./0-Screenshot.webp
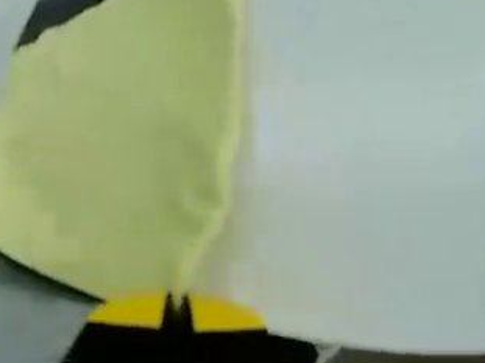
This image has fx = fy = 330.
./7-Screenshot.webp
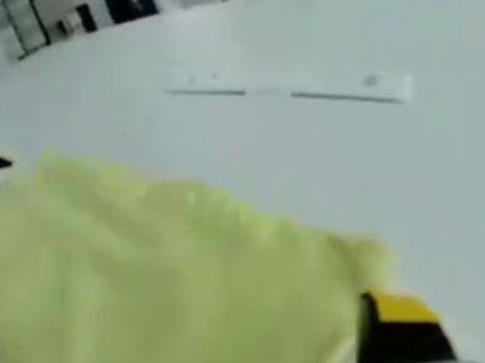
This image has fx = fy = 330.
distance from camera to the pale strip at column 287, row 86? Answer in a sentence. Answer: Relative to the camera, the pale strip at column 287, row 86 sits at a depth of 35.2cm.
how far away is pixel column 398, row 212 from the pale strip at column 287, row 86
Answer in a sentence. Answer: The Euclidean distance from the pale strip at column 287, row 86 to pixel column 398, row 212 measures 21.0cm.
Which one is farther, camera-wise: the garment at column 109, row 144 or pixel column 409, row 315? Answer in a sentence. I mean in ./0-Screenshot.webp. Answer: Between the garment at column 109, row 144 and pixel column 409, row 315, the greater distance from the camera belongs to the garment at column 109, row 144.
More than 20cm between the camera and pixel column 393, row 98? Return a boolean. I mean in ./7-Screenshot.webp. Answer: true
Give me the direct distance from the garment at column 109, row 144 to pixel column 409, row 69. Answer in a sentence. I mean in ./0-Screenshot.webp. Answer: Going straight from the garment at column 109, row 144 to pixel column 409, row 69 covers 15.7cm.
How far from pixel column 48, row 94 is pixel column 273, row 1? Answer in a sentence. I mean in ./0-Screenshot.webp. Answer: The actual distance between pixel column 273, row 1 and pixel column 48, row 94 is close to 19.6cm.
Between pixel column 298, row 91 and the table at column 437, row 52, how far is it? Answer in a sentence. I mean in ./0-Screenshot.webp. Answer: The Euclidean distance from the table at column 437, row 52 to pixel column 298, row 91 measures 6.7cm.
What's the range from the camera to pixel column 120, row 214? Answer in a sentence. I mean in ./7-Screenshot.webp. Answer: Pixel column 120, row 214 is at a depth of 24.0cm.
